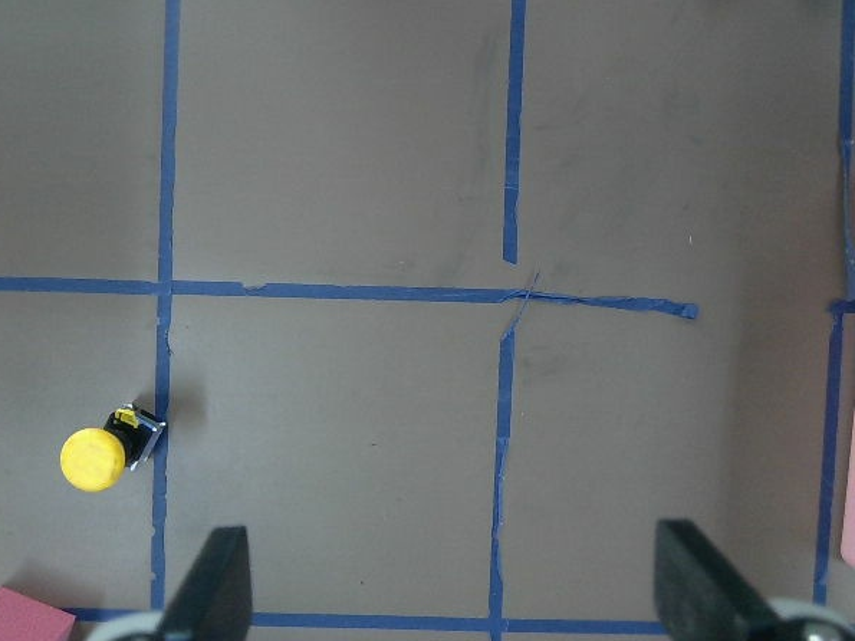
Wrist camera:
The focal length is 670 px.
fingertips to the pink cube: Left by 273 millimetres, down by 181 millimetres and forward by 258 millimetres.
